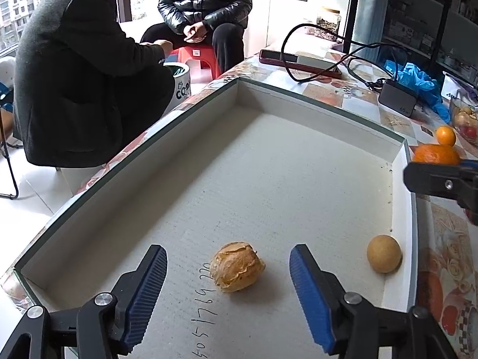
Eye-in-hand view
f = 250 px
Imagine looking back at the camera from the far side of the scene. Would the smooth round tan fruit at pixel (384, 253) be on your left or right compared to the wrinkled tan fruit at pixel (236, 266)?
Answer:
left
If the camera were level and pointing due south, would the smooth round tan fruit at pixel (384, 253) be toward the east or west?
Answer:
west
